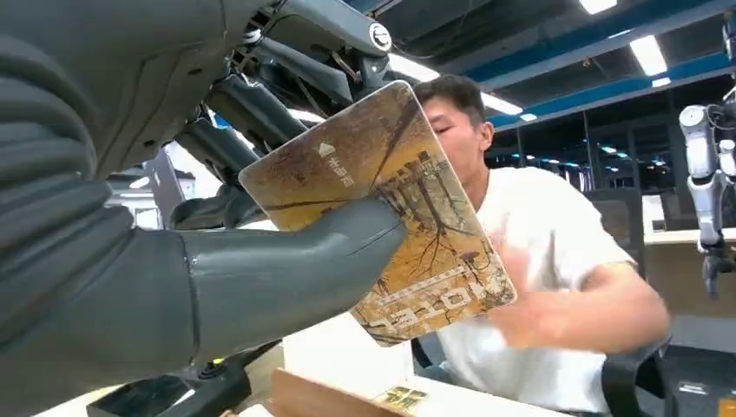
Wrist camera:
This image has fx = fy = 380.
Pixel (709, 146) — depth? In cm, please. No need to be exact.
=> 155 cm
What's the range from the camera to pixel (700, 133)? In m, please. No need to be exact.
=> 1.56 m
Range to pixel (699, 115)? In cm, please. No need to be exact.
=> 152 cm
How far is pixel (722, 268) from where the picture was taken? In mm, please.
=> 1579 mm
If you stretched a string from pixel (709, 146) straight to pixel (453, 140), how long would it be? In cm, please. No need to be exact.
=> 155 cm
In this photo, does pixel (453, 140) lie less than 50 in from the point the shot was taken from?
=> yes
